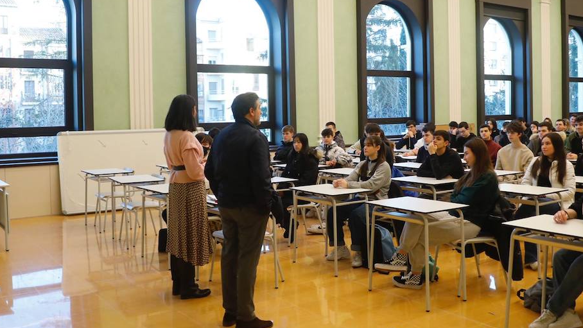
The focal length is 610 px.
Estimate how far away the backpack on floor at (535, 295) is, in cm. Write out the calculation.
Opposite edges: (518, 297), (552, 280)
True span ≈ 26.1 cm
Span in the image = √((552 - 518)² + (297 - 280)²) = 38 px
Depth = focal length × true span / span in the image = 610 × 26.1 / 38 = 419.0 cm
